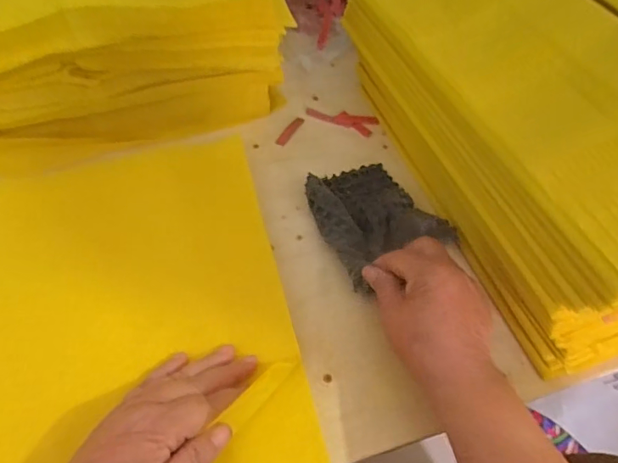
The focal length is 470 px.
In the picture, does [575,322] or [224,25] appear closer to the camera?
[575,322]

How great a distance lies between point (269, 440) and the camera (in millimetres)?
300

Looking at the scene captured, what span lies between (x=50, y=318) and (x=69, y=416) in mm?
75

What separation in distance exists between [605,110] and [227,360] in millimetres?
296

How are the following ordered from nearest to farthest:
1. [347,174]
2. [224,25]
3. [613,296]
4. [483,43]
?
1. [613,296]
2. [483,43]
3. [224,25]
4. [347,174]

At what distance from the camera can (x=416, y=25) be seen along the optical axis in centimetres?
39.1

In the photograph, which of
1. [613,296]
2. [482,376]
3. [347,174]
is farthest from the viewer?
[347,174]

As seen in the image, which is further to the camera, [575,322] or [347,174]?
[347,174]

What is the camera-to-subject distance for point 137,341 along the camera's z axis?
346 millimetres

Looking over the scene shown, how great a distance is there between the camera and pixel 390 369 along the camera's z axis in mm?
361

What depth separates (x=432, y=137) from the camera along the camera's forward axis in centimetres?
39.4

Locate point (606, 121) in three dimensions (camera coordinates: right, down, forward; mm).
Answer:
(187, -69, 296)

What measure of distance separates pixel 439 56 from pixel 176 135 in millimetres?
282

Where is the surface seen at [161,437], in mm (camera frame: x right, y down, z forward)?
(-82, 115, 264)

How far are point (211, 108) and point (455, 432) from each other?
0.379 m

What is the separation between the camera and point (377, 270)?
371 mm

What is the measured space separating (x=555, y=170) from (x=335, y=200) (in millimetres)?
185

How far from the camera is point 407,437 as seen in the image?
33.4cm

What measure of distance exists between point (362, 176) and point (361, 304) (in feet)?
0.467

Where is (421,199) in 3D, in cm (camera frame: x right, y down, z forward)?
(11.0, -3.1, 46.2)

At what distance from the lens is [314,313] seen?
0.390 m

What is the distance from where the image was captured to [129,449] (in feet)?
0.833
